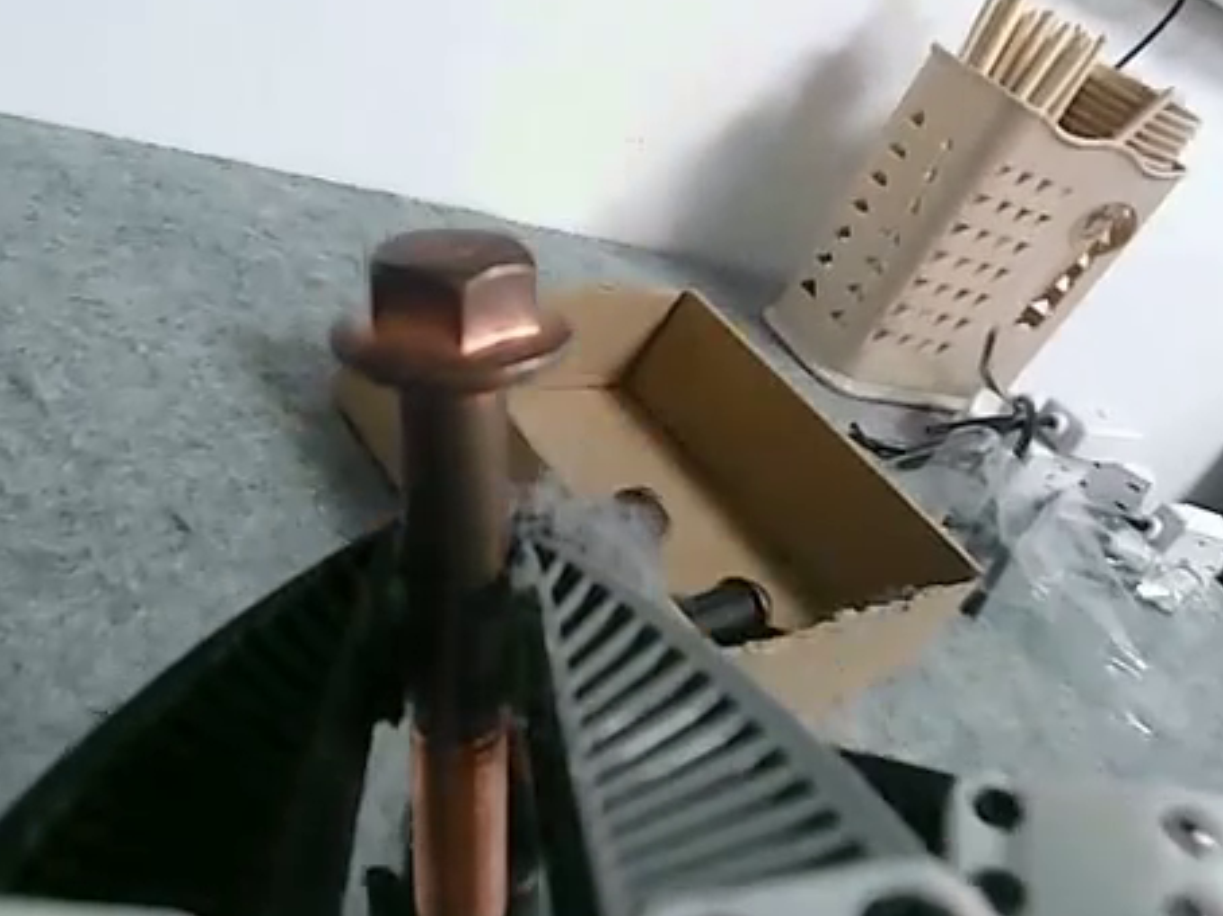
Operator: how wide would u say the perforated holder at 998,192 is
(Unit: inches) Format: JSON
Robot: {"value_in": 8.1}
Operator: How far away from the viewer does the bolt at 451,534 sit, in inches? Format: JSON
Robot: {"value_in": 4.3}
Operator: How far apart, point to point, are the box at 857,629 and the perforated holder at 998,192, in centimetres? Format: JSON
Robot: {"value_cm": 31.6}
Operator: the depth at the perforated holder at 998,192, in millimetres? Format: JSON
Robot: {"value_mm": 580}
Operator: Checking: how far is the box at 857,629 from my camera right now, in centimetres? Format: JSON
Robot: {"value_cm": 34.2}
